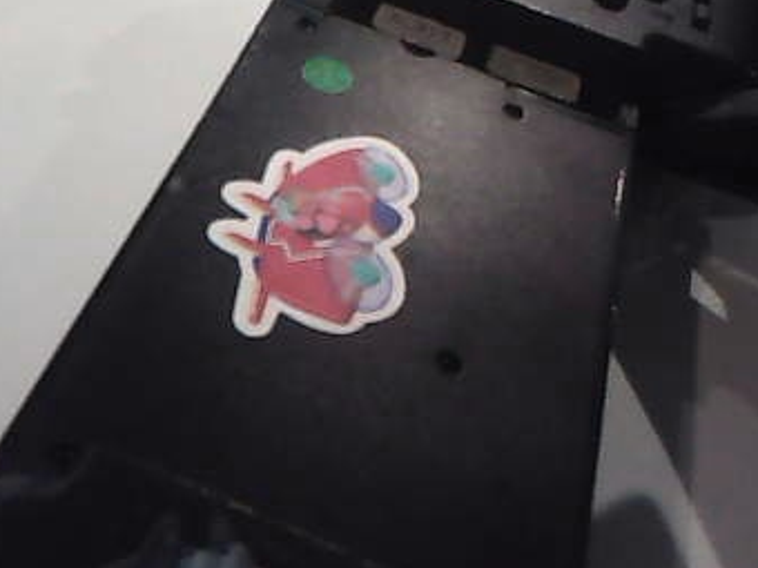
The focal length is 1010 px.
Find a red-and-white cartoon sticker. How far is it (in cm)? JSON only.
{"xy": [317, 228], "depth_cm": 17.0}
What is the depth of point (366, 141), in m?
0.19
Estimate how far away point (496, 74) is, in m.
0.21
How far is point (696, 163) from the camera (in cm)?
22.0
